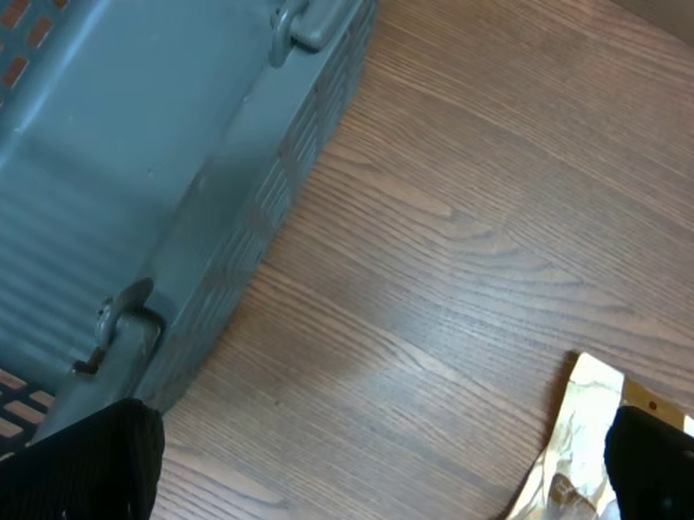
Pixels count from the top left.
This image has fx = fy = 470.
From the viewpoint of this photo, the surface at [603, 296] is 40.5 cm away.
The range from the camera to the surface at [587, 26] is 42.9 cm.
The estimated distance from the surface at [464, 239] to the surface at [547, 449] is 19.3 cm.
